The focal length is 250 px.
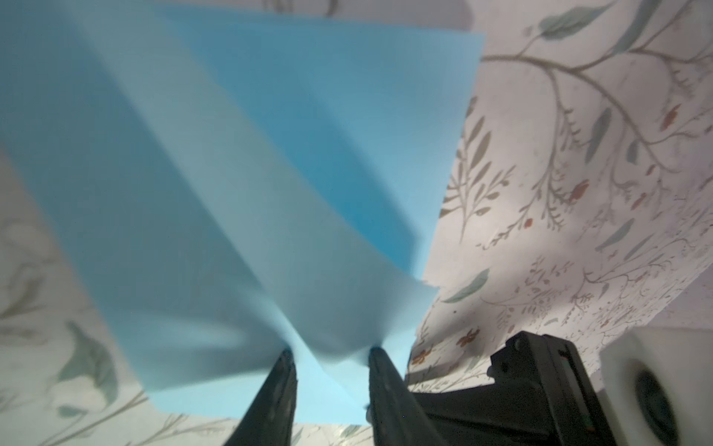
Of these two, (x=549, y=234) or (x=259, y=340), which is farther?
(x=549, y=234)

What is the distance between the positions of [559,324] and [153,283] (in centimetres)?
29.8

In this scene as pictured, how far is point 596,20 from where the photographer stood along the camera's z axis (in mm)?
74

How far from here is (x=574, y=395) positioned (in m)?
0.12

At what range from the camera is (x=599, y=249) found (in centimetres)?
16.5

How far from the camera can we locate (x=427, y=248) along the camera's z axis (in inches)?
3.74

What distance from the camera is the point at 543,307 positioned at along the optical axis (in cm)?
18.1

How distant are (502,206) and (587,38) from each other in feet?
0.17

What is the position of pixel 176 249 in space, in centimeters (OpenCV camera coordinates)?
(-3.8, 0.7, 6.0)

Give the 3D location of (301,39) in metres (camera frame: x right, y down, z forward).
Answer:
(-0.007, -0.034, 0.049)

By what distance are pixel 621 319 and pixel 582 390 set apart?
0.31 m

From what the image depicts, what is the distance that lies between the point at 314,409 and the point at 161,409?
6.5 cm

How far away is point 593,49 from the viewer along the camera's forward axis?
0.08 m

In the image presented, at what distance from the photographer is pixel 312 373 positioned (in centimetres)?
10.4

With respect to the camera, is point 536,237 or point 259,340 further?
point 536,237

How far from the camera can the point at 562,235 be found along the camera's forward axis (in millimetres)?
135

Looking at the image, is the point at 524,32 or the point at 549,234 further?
the point at 549,234
